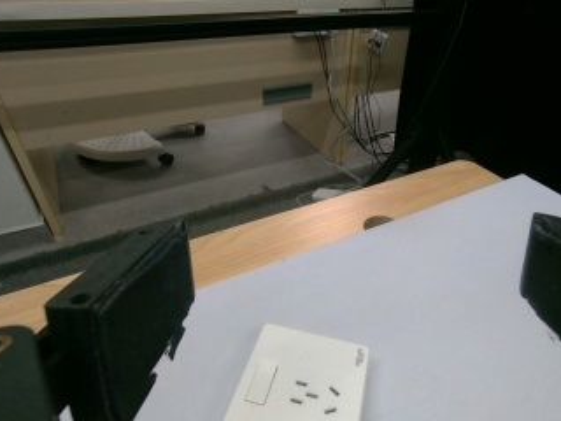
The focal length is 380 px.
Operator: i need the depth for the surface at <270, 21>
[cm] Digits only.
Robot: 96.8
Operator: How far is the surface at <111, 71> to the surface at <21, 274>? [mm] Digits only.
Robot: 700
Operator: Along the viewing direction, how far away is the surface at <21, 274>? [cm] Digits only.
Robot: 128.3
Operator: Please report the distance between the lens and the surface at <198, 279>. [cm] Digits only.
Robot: 40.5
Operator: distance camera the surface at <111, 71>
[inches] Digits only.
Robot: 47.4
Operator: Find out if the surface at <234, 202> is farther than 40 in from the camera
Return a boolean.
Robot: true
